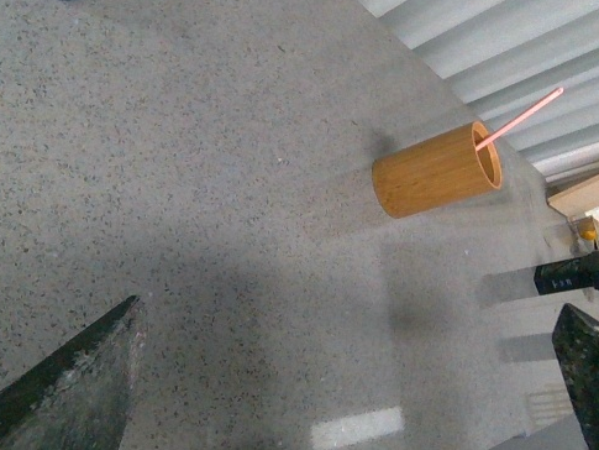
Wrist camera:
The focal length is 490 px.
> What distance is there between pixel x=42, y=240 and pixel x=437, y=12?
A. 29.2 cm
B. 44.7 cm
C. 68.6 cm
C
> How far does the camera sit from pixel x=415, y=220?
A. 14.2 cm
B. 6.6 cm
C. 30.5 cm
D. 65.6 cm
D
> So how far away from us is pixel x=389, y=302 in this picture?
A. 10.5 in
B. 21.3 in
B
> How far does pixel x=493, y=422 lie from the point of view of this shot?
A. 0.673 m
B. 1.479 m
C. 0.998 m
A
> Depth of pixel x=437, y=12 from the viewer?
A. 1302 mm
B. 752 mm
B
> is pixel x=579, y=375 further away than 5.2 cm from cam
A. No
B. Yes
B
